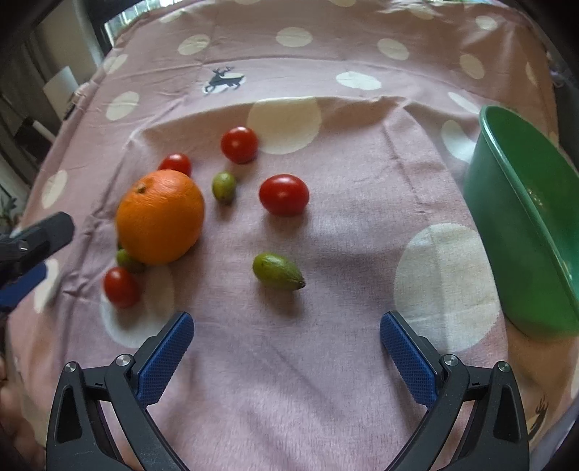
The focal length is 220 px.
The camera is separated from the spot at pixel (418, 290) by 3.9 in.
The image puts the spot at pixel (468, 221) at a depth of 3.8 in.
The z-distance from the camera to the pointed green oval fruit at pixel (278, 272) is 4.4 in.
In the comparison between the spot at pixel (194, 312) and the spot at pixel (215, 71), the closer to the camera is the spot at pixel (194, 312).
Between the pointed green oval fruit at pixel (278, 272) and the spot at pixel (194, 312), the distance is 2.3 in.
The range from the camera to the spot at pixel (356, 275) is 4.6 in.
